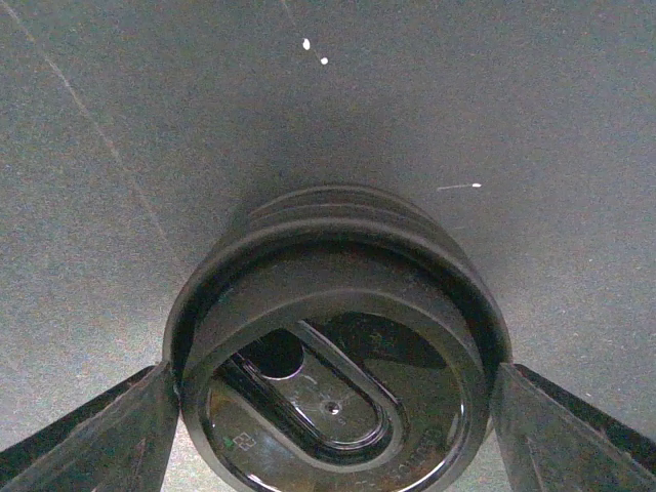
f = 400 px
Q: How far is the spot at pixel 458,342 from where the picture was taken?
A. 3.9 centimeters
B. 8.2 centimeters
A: B. 8.2 centimeters
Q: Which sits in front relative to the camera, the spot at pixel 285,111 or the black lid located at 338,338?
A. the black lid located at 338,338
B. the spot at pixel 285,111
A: A. the black lid located at 338,338
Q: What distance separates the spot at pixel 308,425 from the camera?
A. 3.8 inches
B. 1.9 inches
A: A. 3.8 inches
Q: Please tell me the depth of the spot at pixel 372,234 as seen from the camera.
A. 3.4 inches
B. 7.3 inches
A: A. 3.4 inches
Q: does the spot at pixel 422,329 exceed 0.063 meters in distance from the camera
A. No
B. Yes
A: B. Yes
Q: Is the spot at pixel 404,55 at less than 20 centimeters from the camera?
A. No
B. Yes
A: B. Yes
